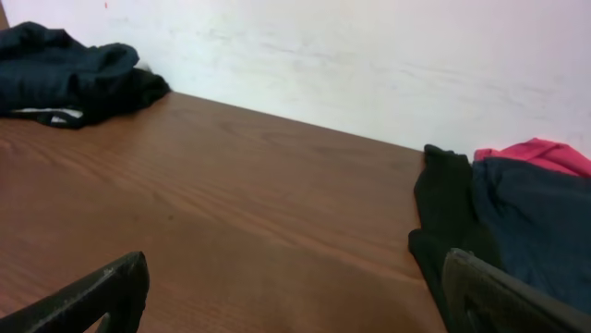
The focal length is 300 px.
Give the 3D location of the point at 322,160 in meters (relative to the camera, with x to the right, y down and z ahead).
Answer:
(0.051, -0.008, 0.512)

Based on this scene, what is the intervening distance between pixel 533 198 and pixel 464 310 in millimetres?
389

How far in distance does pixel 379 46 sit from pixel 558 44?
259 mm

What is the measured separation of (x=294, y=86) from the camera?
0.60 metres

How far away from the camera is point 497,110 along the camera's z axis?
0.51m

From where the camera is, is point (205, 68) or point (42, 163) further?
point (205, 68)

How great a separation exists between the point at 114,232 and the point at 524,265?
436 mm

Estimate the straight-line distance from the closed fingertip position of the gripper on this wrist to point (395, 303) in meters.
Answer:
0.24

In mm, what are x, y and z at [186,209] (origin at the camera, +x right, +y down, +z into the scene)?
(-130, 54, 367)

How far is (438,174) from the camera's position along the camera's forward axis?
47.6cm

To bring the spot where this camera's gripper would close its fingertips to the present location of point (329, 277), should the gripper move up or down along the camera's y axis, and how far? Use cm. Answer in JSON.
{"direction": "down", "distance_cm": 8.0}

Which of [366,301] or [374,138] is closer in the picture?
[366,301]

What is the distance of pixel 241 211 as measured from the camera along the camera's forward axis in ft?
1.23

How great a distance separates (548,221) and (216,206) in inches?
15.64

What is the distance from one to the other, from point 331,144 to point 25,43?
60.4 cm

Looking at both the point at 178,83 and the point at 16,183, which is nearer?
the point at 16,183

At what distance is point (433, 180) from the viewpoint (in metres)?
0.46

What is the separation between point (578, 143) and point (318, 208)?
46.9 cm

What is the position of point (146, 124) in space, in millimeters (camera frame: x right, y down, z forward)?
(-271, -75, 552)

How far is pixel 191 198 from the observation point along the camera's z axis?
38.6 cm

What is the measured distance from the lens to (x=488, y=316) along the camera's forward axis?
0.07 meters

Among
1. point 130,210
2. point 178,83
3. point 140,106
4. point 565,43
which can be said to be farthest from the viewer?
point 178,83

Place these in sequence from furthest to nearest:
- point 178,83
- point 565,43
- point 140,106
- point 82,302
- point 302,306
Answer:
point 178,83 → point 140,106 → point 565,43 → point 302,306 → point 82,302

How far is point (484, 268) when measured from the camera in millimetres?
77

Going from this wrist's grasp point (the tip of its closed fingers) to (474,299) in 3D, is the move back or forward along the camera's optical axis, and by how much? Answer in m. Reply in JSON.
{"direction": "back", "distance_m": 0.018}

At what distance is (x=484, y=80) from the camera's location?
1.623 feet

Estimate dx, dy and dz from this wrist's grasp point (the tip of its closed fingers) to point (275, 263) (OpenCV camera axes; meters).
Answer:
(-0.018, 0.067, 0.218)
